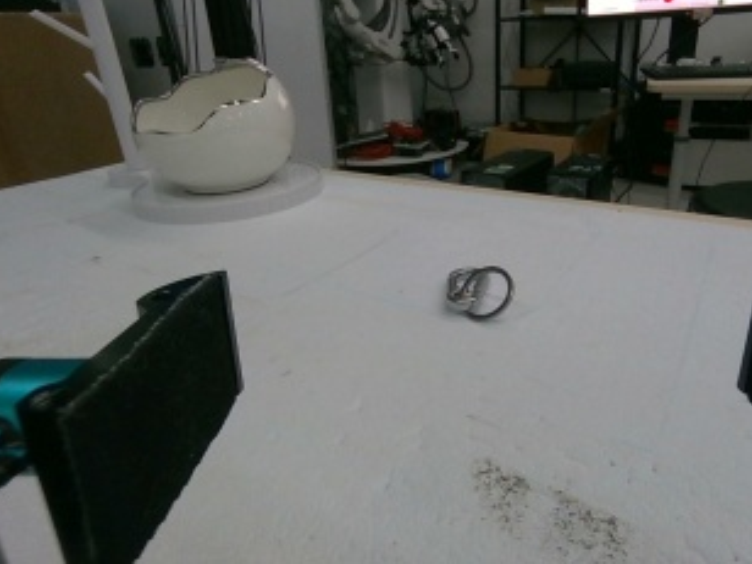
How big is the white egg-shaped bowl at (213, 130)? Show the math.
Real size ≈ 12.2 cm
Edge pixels: (148, 160), (289, 104)
Apparent size = √((289 − 148)² + (160 − 104)²) = 152 px
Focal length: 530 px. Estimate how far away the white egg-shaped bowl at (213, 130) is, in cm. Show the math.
Distance = focal length × real size ÷ apparent size = 530 × 12.2 ÷ 152 = 42.5 cm
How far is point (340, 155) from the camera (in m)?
3.012
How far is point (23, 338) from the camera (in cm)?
26.8
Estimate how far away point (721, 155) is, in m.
1.576
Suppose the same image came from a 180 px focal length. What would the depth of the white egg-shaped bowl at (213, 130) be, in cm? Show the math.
Distance = focal length × real size ÷ apparent size = 180 × 12.2 ÷ 152 = 14.4 cm
